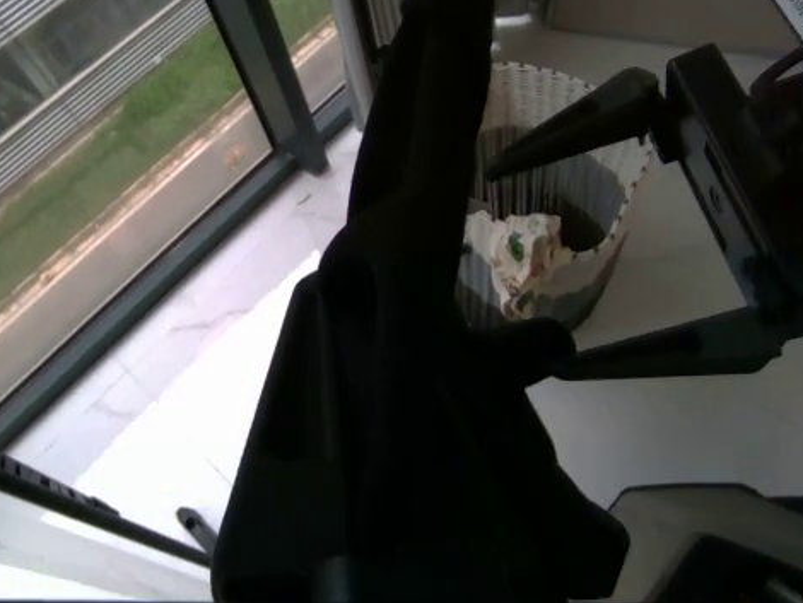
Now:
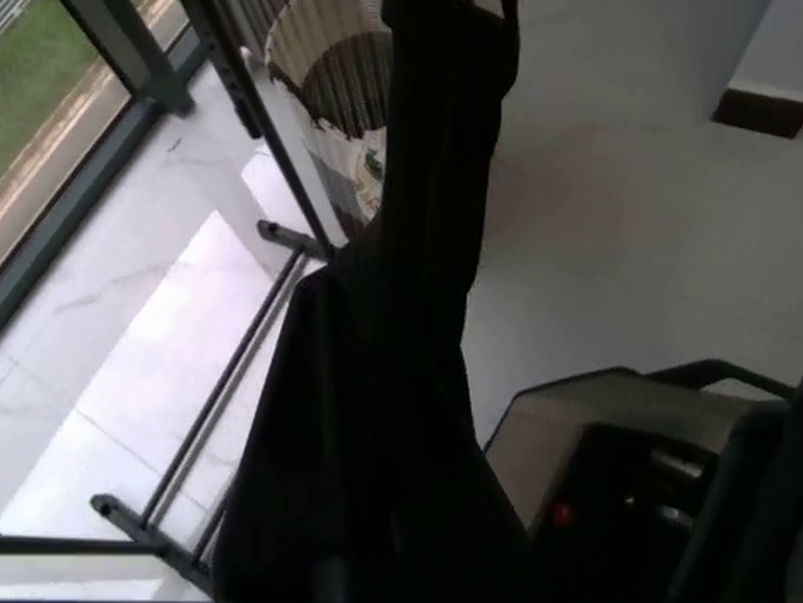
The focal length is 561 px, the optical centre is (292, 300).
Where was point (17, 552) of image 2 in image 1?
[135, 534]
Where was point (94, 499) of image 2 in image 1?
[180, 511]
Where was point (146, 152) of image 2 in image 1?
[271, 201]
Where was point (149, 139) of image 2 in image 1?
[281, 191]
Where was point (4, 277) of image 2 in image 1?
[129, 291]
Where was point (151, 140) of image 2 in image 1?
[282, 192]
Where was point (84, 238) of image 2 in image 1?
[205, 268]
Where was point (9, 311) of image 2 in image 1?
[128, 322]
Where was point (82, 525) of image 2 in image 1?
[163, 530]
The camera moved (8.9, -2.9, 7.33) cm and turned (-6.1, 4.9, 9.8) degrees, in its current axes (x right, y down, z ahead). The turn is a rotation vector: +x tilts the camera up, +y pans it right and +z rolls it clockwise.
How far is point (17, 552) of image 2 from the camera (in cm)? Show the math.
In image 1: (135, 534)
Lens distortion: small
Corrected for the turn = (135, 534) rotated by (6.1, -4.9, -9.8) degrees = (127, 498)
Parallax in x = 127 - 17 = 110 px
Pixels from centre = 127 - 292 = -165 px
Depth = (focal length * move right - pixels from centre * move ahead) / parallax = (561 * 8.9 - (-165) * 7.33) / 110 = (4992.9 - (-1209.45)) / 110 = 6202.35 / 110 = 56.4 cm
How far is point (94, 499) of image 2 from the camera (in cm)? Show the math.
In image 1: (180, 511)
Lens distortion: small
Corrected for the turn = (180, 511) rotated by (6.1, -4.9, -9.8) degrees = (166, 468)
Parallax in x = 166 - 94 = 72 px
Pixels from centre = 166 - 292 = -126 px
Depth = (focal length * move right - pixels from centre * move ahead) / parallax = (561 * 8.9 - (-126) * 7.33) / 72 = (4992.9 - (-923.58)) / 72 = 5916.48 / 72 = 82.2 cm
